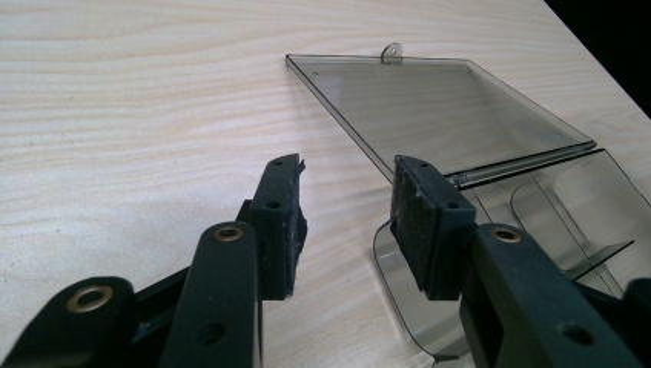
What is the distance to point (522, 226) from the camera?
0.224 metres

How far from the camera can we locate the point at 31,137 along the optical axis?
0.445ft

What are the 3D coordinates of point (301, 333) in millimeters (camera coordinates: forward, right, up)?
(139, -10, -63)

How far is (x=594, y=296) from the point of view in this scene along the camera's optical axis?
64 millimetres

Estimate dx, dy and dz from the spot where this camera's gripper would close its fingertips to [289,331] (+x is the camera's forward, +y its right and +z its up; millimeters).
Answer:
(26, -25, -59)

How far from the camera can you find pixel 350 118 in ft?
0.697

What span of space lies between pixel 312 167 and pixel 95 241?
4.05 inches

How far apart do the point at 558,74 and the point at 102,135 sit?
0.443 m

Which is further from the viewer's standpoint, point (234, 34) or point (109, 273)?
point (234, 34)

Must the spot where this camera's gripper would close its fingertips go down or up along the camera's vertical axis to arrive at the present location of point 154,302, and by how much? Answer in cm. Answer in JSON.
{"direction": "down", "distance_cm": 2.2}

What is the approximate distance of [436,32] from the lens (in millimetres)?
313

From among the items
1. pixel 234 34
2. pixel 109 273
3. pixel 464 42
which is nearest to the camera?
pixel 109 273

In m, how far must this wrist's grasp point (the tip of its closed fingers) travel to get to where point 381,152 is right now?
0.102

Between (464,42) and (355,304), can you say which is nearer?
(355,304)

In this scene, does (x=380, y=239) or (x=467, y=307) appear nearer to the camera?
(x=467, y=307)

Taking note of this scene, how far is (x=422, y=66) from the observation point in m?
0.275

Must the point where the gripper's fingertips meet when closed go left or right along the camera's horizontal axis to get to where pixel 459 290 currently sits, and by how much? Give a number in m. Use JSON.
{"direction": "right", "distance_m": 0.024}

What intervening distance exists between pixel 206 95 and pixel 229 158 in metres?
0.041

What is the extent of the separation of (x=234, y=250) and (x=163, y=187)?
9.4 cm

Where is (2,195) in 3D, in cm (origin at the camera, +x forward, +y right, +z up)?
(12.3, -12.0, -0.4)

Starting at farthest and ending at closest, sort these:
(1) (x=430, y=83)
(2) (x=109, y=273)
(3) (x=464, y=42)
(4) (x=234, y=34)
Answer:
(3) (x=464, y=42) > (1) (x=430, y=83) > (4) (x=234, y=34) > (2) (x=109, y=273)

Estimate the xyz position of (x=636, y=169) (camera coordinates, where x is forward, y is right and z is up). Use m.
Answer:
(0.332, 0.312, 0.015)

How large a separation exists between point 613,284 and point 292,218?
259mm

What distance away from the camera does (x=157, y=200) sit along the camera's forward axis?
0.143 m

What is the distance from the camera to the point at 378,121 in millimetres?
221

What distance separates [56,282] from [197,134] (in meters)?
0.083

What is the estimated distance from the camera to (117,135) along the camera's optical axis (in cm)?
15.0
